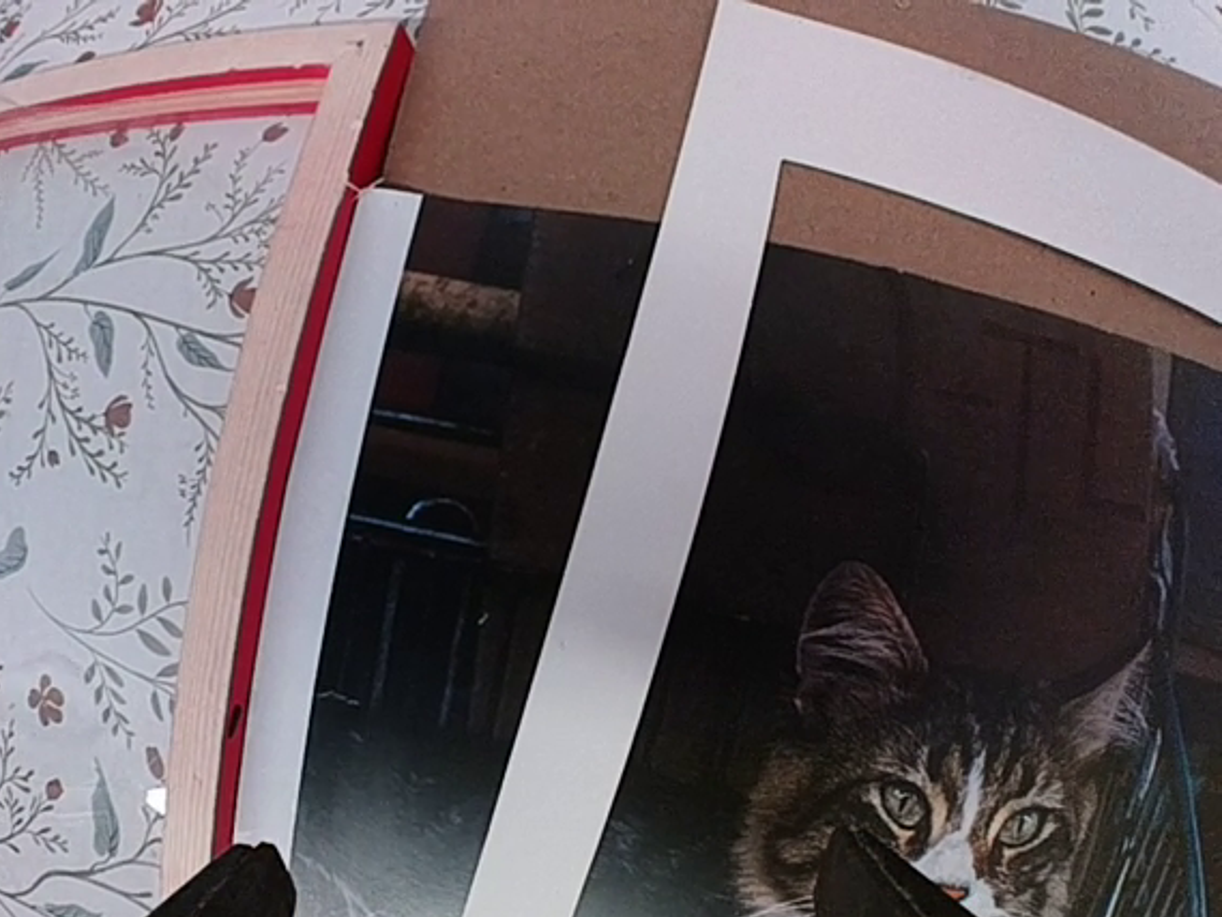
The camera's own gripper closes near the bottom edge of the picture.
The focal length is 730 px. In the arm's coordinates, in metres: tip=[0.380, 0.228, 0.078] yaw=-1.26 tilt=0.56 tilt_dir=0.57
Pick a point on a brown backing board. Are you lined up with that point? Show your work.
Brown backing board: at (542, 106)
Going straight down, the gripper lands at: (592, 773)
Error right in the picture ~ -0.008 m
Error up in the picture ~ 0.165 m
Picture right, in the arm's axes = (cos(yaw), sin(yaw)) = (cos(-1.26), sin(-1.26)) = (0.306, -0.952)
Picture up, in the arm's axes = (-sin(yaw), cos(yaw)) = (0.952, 0.306)
Move = error right * picture right + error up * picture up = -0.008 * (0.306, -0.952) + 0.165 * (0.952, 0.306) = (0.155, 0.058) m
Goal = tip + move = (0.380, 0.228) + (0.155, 0.058) = (0.535, 0.286) m
Length of the move = sqrt(0.155**2 + 0.058**2) = 0.165 m
Lined up (within 0.02 m)? 0.165 >= 0.02, so no
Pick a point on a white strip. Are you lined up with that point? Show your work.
White strip: at (385, 220)
Going straight down, the gripper lands at: (592, 773)
Error right in the picture ~ -0.049 m
Error up in the picture ~ 0.133 m
Picture right, in the arm's axes = (cos(yaw), sin(yaw)) = (cos(-1.26), sin(-1.26)) = (0.306, -0.952)
Picture up, in the arm's axes = (-sin(yaw), cos(yaw)) = (0.952, 0.306)
Move = error right * picture right + error up * picture up = -0.049 * (0.306, -0.952) + 0.133 * (0.952, 0.306) = (0.112, 0.087) m
Goal = tip + move = (0.380, 0.228) + (0.112, 0.087) = (0.492, 0.315) m
Length of the move = sqrt(0.112**2 + 0.087**2) = 0.142 m
Lined up (within 0.02 m)? 0.142 >= 0.02, so no
